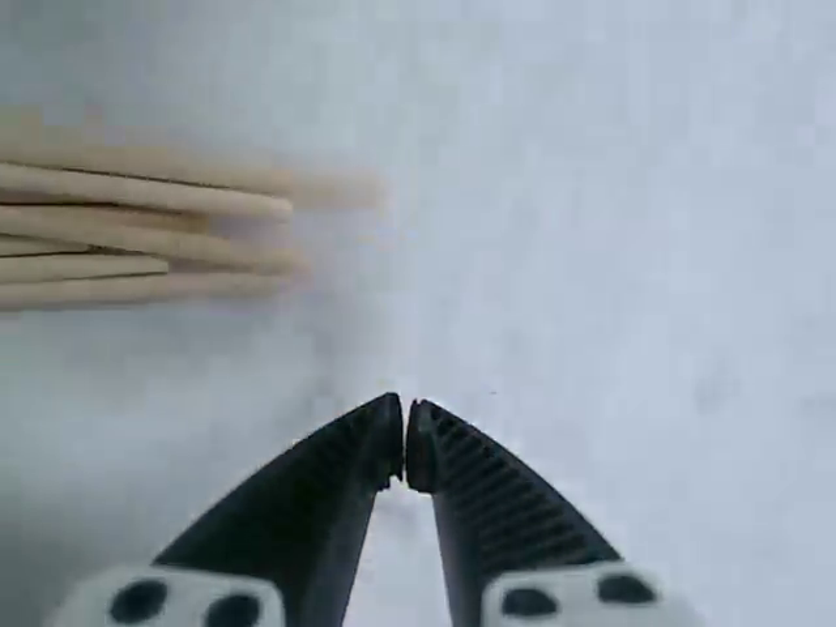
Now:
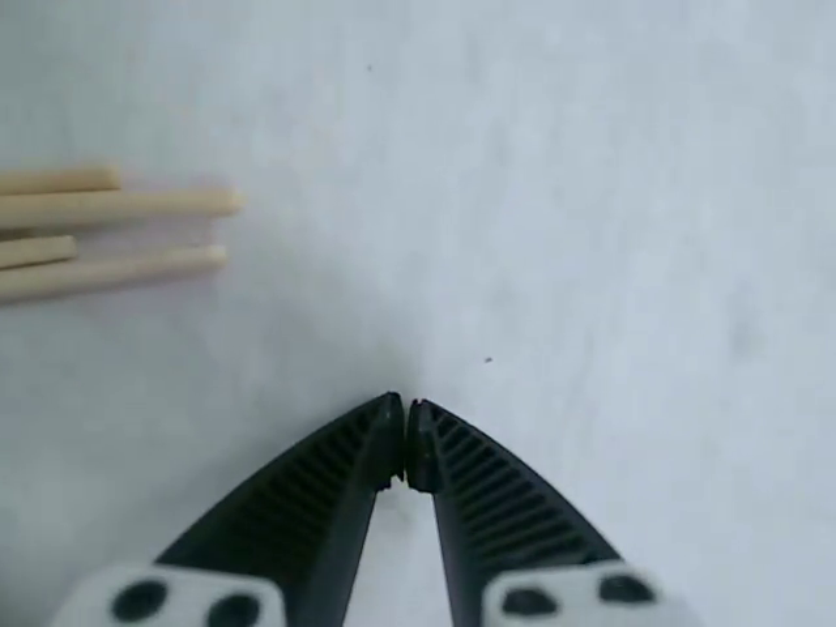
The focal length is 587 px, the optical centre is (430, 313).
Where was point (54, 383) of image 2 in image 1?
[134, 377]
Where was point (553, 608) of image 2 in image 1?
on the gripper
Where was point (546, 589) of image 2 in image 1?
on the gripper
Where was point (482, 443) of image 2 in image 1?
on the gripper
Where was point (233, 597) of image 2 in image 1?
on the gripper
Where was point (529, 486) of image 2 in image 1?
on the gripper
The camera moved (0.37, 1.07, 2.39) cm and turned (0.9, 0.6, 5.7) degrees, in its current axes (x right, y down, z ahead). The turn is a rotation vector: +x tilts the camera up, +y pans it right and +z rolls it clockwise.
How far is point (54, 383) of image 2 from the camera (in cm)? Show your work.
Same point in image 1: (134, 377)
Lens distortion: small
Corrected for the turn = (134, 377) rotated by (-0.9, -0.6, -5.7) degrees = (134, 416)
Disparity in x = 134 - 54 = 80 px
Pixels from centre = 134 - 430 = -296 px
Depth = (focal length * move right - pixels from centre * move ahead) / disparity = (587 * 0.37 - (-296) * 2.39) / 80 = (217.19 - (-707.44)) / 80 = 924.63 / 80 = 11.6 cm
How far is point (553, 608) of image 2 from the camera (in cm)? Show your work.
Same point in image 1: it moves with the camera, so can't triangulate
Depth: about 7.6 cm
